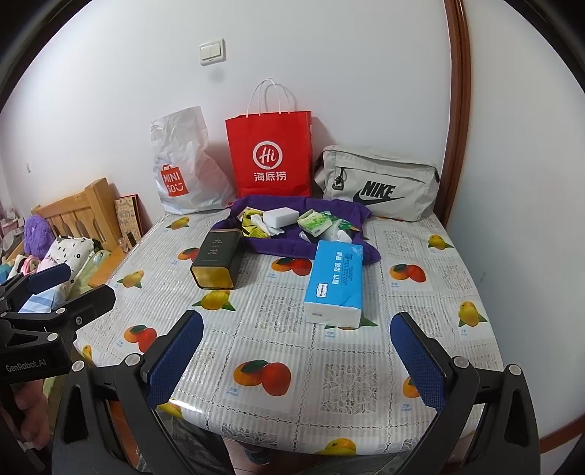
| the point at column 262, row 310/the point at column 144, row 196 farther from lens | point at column 144, row 196 |
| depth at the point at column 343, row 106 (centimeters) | 58.8 |
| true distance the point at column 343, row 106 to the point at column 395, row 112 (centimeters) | 16.9 |
